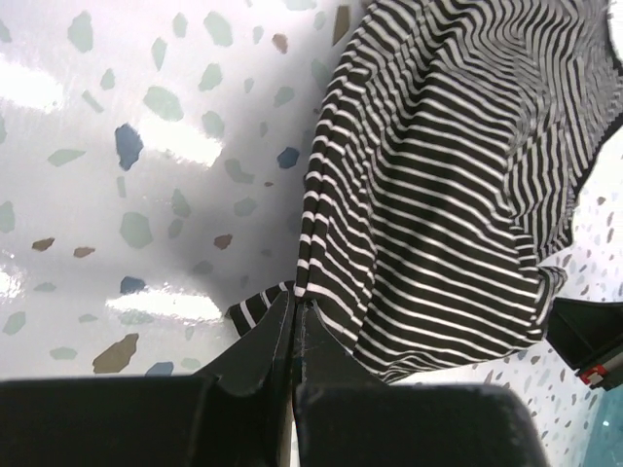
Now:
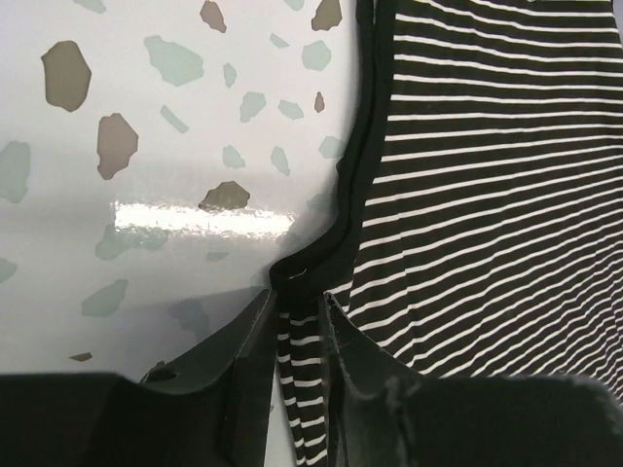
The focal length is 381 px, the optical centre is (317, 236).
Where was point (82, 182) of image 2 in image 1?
out of view
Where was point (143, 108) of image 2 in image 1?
out of view
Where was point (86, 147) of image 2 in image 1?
out of view
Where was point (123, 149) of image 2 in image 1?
out of view
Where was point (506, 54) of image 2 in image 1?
out of view
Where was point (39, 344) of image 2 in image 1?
out of view
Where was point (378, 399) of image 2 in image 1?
on the gripper
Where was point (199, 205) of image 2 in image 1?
out of view
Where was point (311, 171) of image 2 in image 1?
out of view
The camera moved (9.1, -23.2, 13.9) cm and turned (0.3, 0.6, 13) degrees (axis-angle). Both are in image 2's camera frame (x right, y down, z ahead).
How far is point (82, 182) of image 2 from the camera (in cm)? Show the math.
In image 1: out of view, so can't triangulate
Estimated depth: about 11.6 cm
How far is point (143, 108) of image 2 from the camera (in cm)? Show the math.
In image 1: out of view, so can't triangulate
Estimated depth: about 12.5 cm
